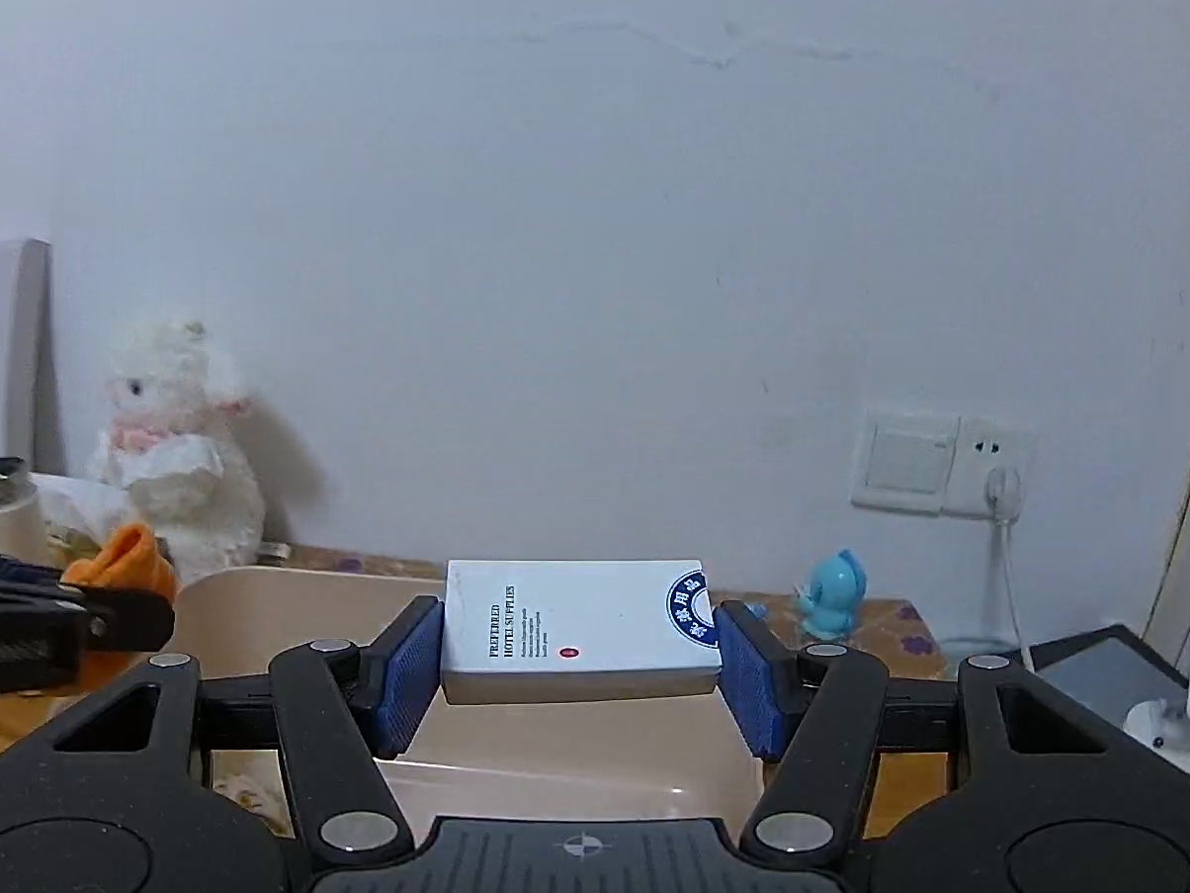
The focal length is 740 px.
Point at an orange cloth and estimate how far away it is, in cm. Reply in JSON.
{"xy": [127, 562], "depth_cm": 19.0}
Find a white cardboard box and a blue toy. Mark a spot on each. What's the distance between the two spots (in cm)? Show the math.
White cardboard box: pixel (528, 628), depth ≈ 12.9 cm
Blue toy: pixel (835, 588), depth ≈ 53.5 cm
Difference in the image plane ≈ 21.4 cm
Depth difference = 53.5 - 12.9 = 40.6 cm
Straight-line distance = sqrt(difference in the image plane^2 + depth difference^2) = sqrt(21.4^2 + 40.6^2) = 45.9 cm
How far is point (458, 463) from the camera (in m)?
0.611
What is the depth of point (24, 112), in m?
0.533
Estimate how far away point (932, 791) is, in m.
0.371
